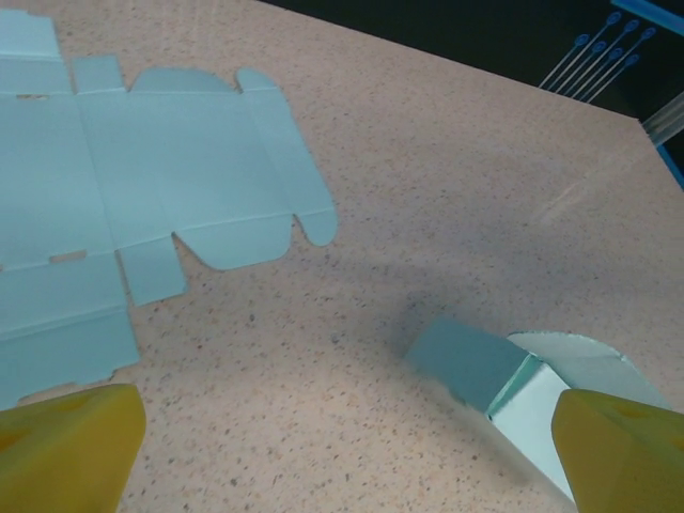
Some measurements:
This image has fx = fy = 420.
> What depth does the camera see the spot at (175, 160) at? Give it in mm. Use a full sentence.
Along the camera's viewing axis, the spot at (175, 160) is 339 millimetres out.
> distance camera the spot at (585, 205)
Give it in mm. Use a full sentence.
Seen from the camera, the spot at (585, 205) lies at a depth of 542 millimetres.
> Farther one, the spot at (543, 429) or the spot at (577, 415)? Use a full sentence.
Looking at the spot at (543, 429) and the spot at (577, 415), the one further back is the spot at (543, 429).
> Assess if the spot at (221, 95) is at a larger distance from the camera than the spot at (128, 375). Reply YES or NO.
YES.
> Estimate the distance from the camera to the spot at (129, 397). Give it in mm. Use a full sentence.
As far as I can tell, the spot at (129, 397) is 89 millimetres from the camera.
